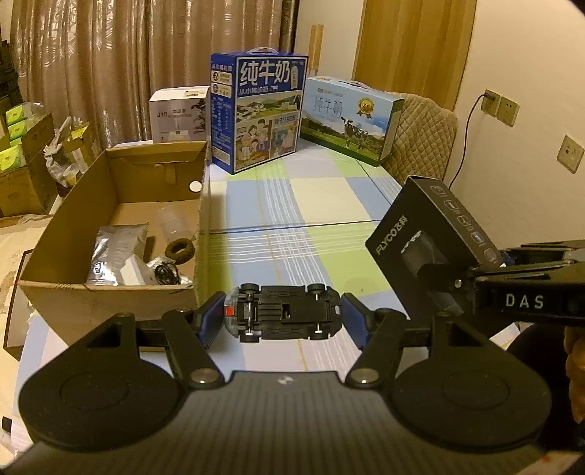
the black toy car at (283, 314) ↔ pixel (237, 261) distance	295 millimeters
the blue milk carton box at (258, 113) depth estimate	578 millimeters
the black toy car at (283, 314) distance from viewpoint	141 millimeters
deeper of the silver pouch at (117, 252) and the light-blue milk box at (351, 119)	The light-blue milk box
